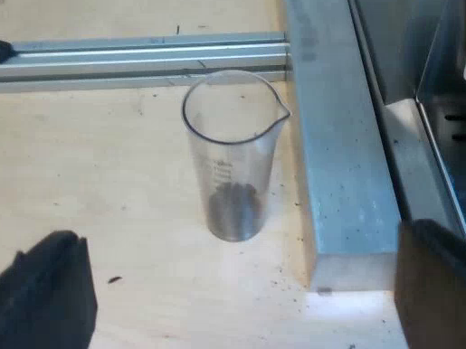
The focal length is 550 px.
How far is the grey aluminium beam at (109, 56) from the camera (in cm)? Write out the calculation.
True size ≈ 3.8 cm
Endpoints: (109, 40), (111, 87)
Size in pixels = √((111 − 109)² + (87 − 40)²) = 47 px
Depth = focal length × true size / size in pixels = 550 × 3.8 / 47 = 44.5 cm
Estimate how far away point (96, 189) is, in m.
0.392
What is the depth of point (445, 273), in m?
0.093
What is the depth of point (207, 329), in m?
0.328
